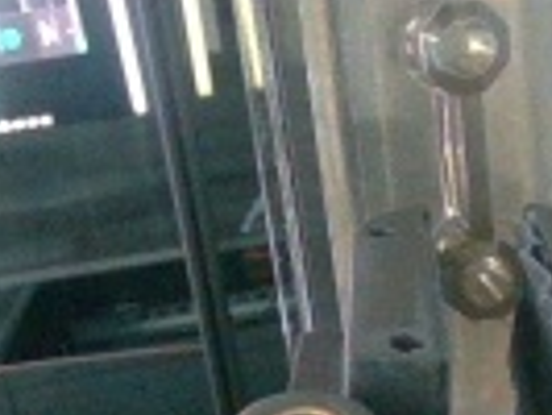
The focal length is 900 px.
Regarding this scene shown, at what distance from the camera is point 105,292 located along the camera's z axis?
1799 millimetres

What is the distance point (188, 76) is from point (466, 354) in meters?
1.126

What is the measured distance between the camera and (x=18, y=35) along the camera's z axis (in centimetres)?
164.0

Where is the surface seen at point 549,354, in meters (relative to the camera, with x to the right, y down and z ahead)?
(0.026, 0.014, 0.084)

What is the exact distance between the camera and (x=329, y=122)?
4.14 inches

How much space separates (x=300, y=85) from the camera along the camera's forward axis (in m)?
0.105

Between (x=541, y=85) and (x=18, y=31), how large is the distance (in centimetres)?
162.8

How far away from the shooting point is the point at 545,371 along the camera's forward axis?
84 millimetres

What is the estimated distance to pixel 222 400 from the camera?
1.128 meters

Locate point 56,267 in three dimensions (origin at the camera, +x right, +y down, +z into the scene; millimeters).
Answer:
(-424, 120, 1833)

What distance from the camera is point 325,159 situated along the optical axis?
10.8cm

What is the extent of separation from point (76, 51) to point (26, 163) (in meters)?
0.326

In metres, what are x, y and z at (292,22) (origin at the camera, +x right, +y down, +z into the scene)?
(0.002, -0.020, 0.102)

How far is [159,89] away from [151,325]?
29.95 inches

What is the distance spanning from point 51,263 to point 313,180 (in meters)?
1.888

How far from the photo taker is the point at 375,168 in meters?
0.107

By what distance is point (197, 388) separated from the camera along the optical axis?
4.686 feet
